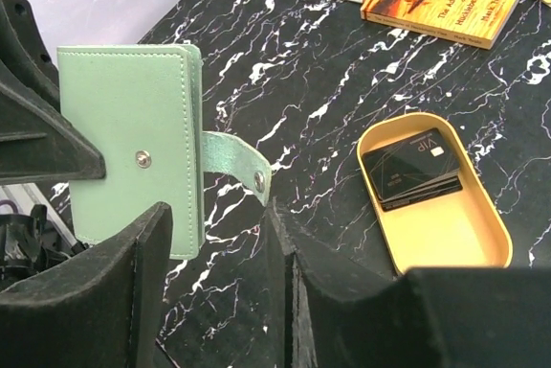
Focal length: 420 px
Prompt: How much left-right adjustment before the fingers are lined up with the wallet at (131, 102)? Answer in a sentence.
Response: The arm's lateral step to align the jaws with the wallet at (131, 102) is 4.1 centimeters left.

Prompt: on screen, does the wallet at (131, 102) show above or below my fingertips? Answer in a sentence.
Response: The wallet at (131, 102) appears above the fingertips in the frame.

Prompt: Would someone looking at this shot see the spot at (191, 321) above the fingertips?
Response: No.

